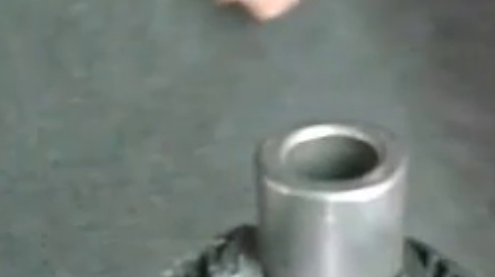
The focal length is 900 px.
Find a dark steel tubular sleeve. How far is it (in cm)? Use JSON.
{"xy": [327, 254], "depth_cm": 11.8}
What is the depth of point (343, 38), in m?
0.179
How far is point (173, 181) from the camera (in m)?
0.187
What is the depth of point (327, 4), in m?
0.177
